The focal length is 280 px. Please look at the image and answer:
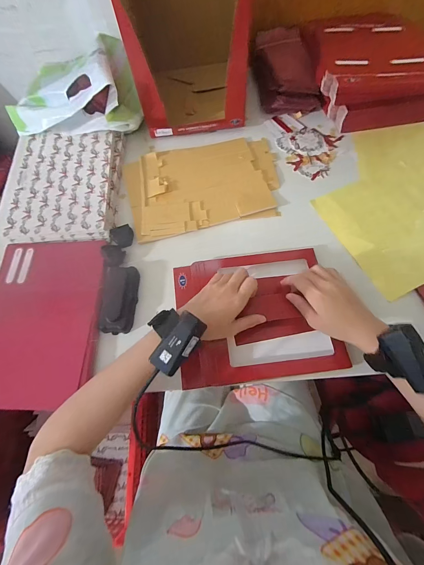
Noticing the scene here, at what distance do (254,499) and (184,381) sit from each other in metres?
0.159

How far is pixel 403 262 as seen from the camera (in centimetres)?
44.7

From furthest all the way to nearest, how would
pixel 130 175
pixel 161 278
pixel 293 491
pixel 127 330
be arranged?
pixel 130 175 > pixel 161 278 > pixel 127 330 > pixel 293 491

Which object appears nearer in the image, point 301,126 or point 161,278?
point 161,278

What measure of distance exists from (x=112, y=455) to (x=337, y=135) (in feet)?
3.041

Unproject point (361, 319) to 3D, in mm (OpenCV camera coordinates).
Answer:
(187, 46, 344)

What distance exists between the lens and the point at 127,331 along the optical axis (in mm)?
416

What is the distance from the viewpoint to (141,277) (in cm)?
45.9

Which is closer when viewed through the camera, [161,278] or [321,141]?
[161,278]

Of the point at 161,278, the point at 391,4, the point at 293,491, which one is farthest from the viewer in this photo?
the point at 391,4

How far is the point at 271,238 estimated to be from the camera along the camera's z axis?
484 millimetres

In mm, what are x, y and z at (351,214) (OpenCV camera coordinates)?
(252, -124, 498)

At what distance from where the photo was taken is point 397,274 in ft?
1.432

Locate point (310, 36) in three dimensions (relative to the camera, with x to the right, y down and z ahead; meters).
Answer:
(0.206, -0.515, 0.577)

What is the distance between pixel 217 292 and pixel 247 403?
0.271 meters

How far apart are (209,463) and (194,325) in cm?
29.1

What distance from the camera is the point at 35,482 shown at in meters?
0.268

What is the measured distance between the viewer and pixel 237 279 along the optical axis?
15.21 inches

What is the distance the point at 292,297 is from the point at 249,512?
255 mm

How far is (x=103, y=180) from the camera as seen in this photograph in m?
0.510

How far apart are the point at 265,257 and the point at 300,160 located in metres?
0.240

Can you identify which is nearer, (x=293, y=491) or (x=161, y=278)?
(x=293, y=491)

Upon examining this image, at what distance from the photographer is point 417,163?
0.546 meters
